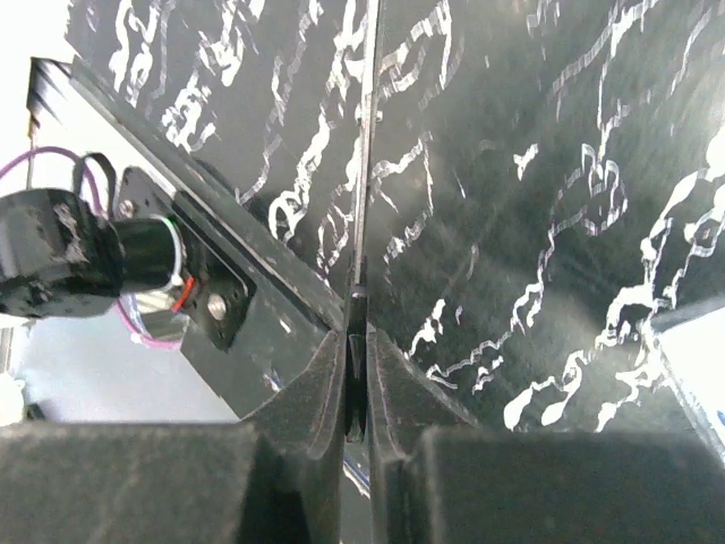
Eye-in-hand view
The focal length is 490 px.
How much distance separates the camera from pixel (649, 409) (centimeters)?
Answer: 22.0
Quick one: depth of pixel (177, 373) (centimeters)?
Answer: 45.5
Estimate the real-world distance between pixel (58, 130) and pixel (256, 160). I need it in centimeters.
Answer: 33.8
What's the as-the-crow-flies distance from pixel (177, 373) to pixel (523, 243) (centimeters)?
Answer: 34.6
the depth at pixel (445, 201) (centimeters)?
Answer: 27.0
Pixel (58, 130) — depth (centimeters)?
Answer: 55.1
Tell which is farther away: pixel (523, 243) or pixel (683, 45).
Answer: pixel (523, 243)
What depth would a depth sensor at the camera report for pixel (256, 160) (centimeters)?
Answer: 35.8
